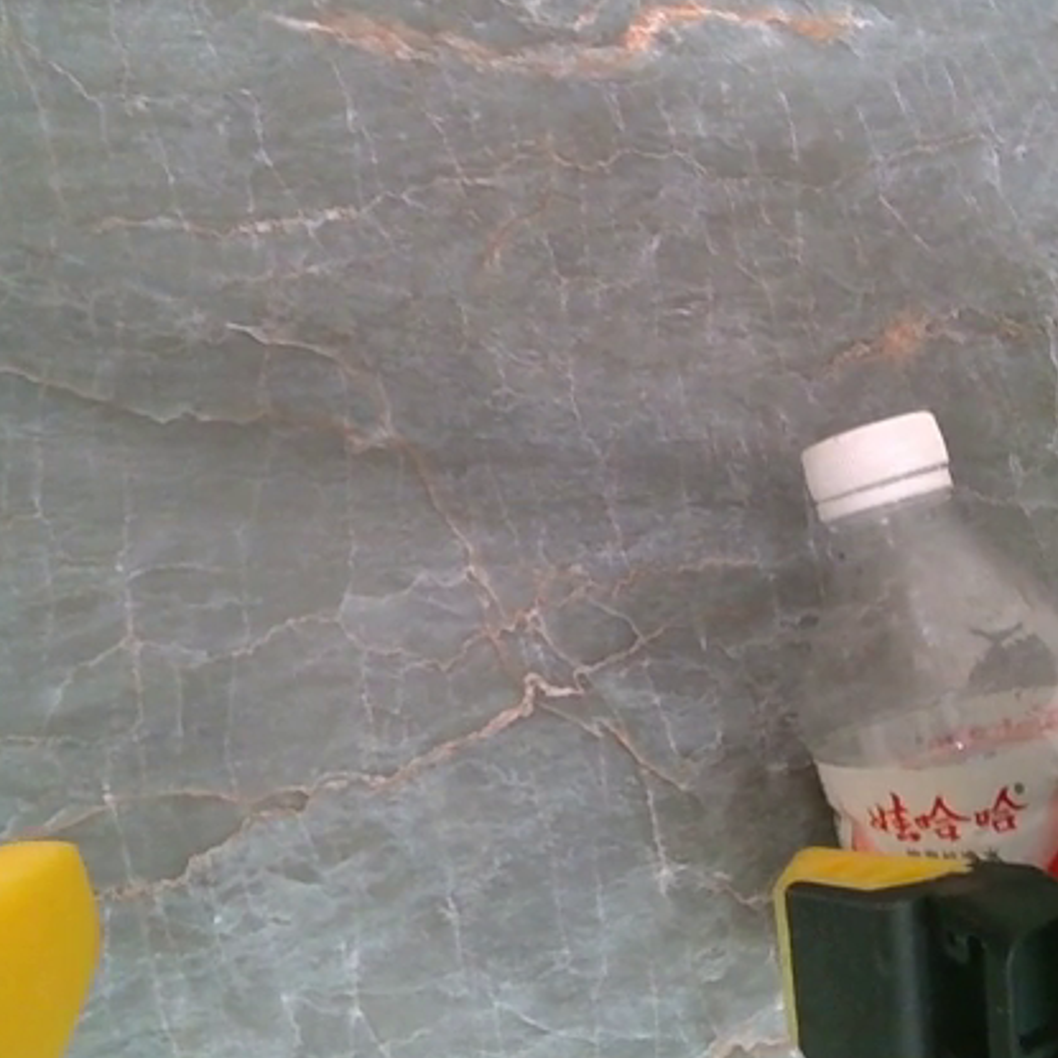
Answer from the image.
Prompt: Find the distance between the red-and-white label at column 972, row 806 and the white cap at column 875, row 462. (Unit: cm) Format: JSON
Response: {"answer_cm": 7.5}

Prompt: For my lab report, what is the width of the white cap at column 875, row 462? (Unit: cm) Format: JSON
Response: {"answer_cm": 1.8}

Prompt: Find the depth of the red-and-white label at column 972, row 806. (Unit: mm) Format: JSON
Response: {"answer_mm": 199}

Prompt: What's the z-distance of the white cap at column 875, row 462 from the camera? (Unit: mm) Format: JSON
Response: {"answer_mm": 223}

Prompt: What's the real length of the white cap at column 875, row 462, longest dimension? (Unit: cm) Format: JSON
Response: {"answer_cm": 3.2}

